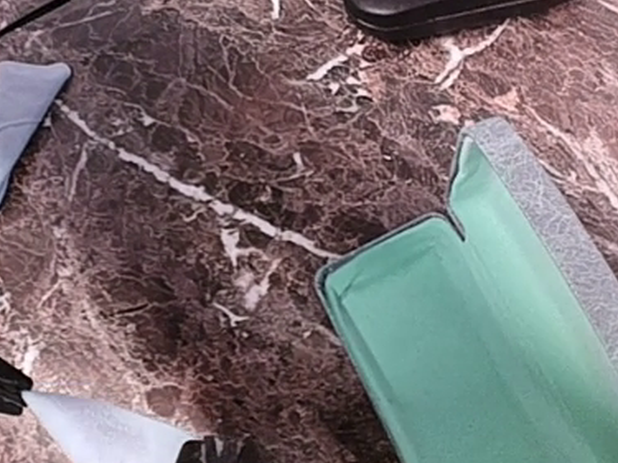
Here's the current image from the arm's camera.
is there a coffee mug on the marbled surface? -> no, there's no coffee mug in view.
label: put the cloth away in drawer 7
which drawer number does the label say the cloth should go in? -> drawer 7
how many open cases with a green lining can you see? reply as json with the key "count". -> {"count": 1}
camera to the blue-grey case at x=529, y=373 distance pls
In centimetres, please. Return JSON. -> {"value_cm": 23.4}
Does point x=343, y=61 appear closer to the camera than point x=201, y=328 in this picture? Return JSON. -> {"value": false}
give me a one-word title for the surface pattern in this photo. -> marble
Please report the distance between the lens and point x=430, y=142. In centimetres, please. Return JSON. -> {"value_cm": 28.5}
